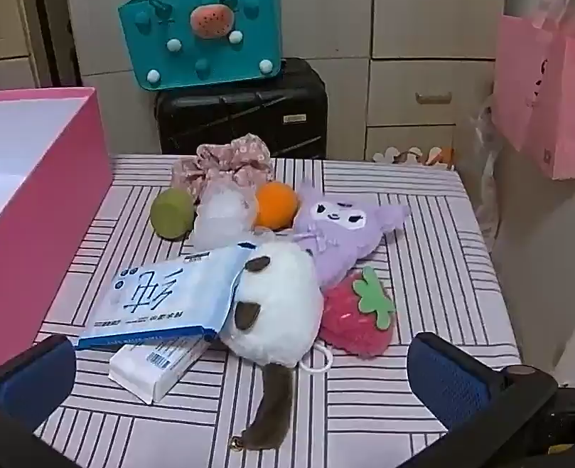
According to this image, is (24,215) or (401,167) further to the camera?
(401,167)

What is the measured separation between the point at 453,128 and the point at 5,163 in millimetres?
1140

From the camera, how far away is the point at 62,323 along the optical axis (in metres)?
0.39

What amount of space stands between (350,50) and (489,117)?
38.7cm

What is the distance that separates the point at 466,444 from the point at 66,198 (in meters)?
0.42

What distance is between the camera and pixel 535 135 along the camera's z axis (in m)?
0.93

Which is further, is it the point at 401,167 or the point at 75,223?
the point at 401,167

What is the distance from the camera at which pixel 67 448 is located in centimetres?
30.2

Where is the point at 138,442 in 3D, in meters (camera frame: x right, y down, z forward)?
(-0.093, 0.134, 0.311)

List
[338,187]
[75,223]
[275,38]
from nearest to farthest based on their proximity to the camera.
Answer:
[75,223], [338,187], [275,38]

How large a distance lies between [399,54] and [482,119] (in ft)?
0.87

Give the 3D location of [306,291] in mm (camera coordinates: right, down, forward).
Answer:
(13, 38, 348)

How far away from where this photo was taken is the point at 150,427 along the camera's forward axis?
1.055 feet

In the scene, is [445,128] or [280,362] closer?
[280,362]

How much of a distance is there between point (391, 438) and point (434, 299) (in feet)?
0.45

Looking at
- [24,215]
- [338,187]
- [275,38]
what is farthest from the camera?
[275,38]

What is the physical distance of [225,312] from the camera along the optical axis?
326 millimetres

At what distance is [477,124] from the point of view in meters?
1.25

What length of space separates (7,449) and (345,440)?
286 mm

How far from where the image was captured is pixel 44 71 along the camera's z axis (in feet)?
4.25

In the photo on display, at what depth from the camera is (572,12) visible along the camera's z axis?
0.82 metres

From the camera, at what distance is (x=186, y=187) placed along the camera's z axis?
0.50 m

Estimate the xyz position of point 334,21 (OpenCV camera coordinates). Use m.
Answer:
(0.115, -0.487, 1.153)
